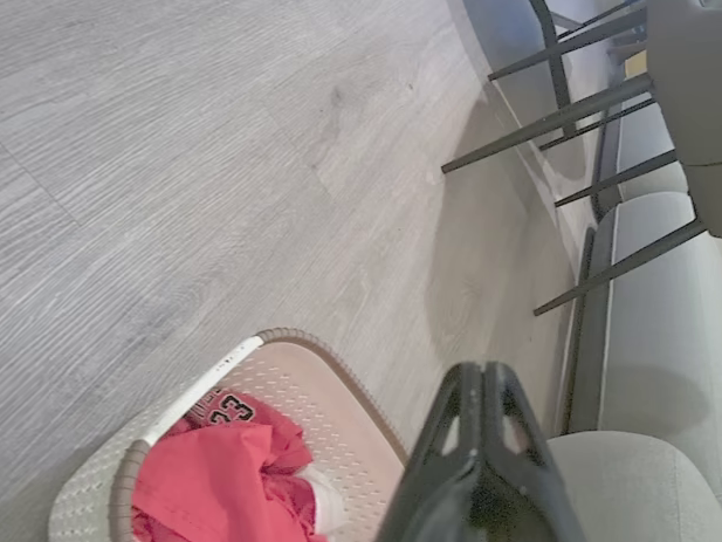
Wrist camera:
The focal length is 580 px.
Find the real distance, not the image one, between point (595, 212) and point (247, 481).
Approx. 166 cm.
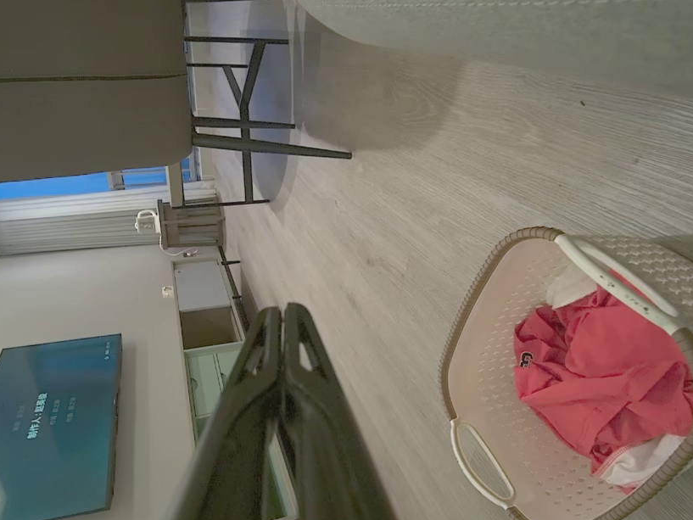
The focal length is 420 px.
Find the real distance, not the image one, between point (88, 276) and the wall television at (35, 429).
Approx. 157 cm.
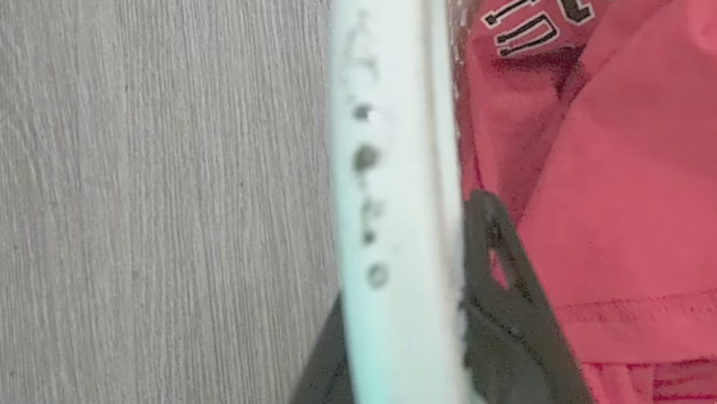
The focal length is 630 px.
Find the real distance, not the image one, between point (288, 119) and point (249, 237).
Approx. 7 cm.
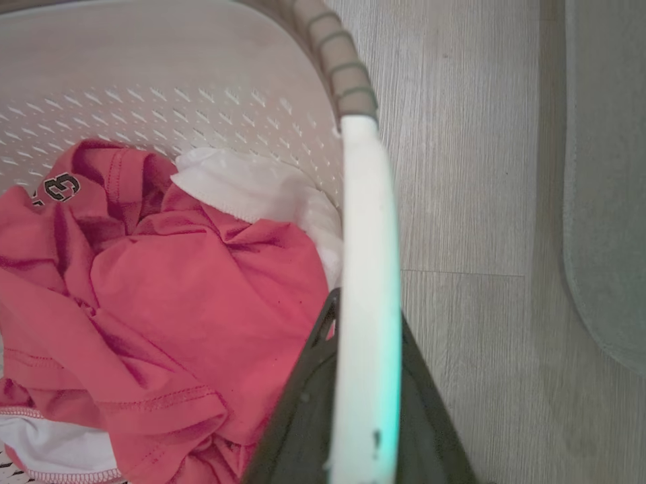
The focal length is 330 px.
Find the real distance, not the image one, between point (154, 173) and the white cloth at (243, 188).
Approx. 6 cm.
